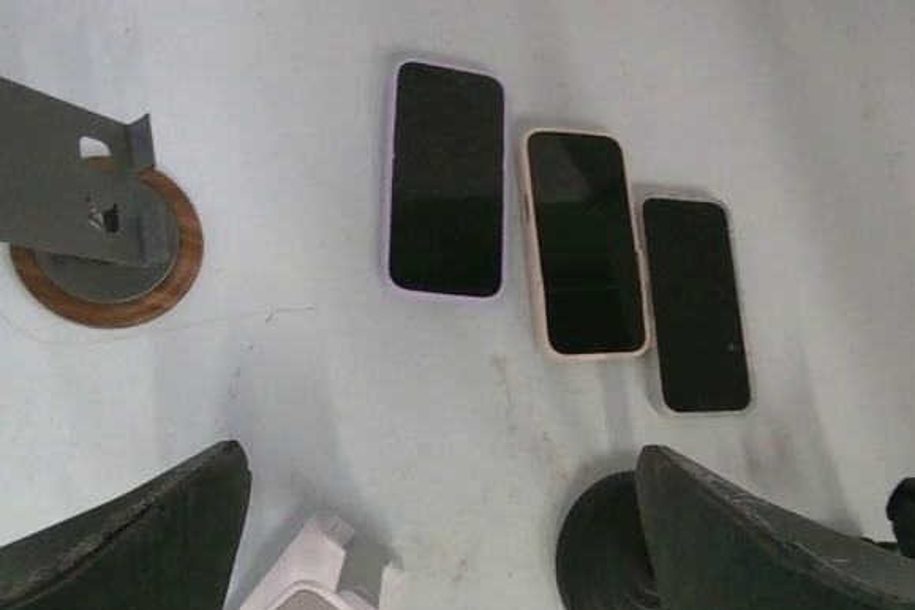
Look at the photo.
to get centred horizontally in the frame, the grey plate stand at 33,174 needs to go right.
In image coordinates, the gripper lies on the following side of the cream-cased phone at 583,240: left.
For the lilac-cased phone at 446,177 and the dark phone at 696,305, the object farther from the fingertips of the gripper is the dark phone.
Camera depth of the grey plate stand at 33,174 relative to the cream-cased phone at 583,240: closer.
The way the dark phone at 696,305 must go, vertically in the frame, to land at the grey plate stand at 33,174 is up.
